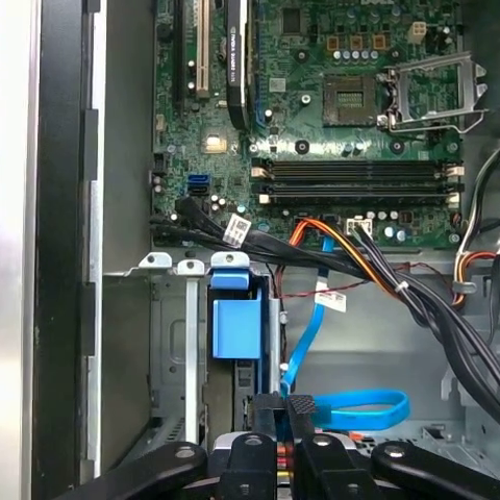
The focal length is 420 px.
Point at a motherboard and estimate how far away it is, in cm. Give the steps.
Location: (275, 96)
Endpoints: (154, 125), (443, 125)
Size in pixels = 443 − 154 = 289 px
Physical size ≈ 22.5 cm
Depth = focal length × physical size ÷ size in pixels = 420 × 22.5 ÷ 289 = 32.7 cm
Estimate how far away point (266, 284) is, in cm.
19.8
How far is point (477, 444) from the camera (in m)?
0.30
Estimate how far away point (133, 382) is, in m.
0.29
